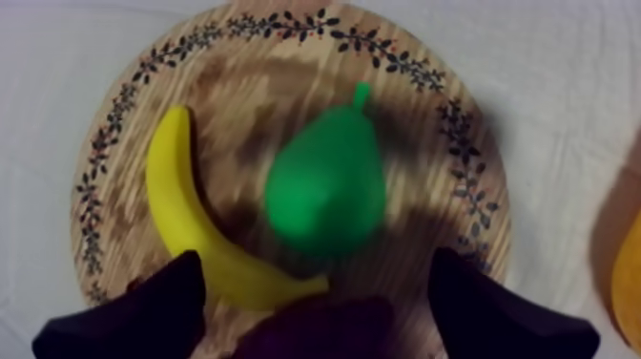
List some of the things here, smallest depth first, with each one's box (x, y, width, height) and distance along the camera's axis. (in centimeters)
- green toy pear: [265, 83, 120, 173]; 17.2 cm
- dark purple toy eggplant: [230, 298, 163, 61]; 17.6 cm
- orange toy fruit: [611, 213, 30, 141]; 17.9 cm
- yellow toy banana: [146, 106, 182, 204]; 19.4 cm
- round wooden board: [72, 2, 439, 356]; 23.3 cm

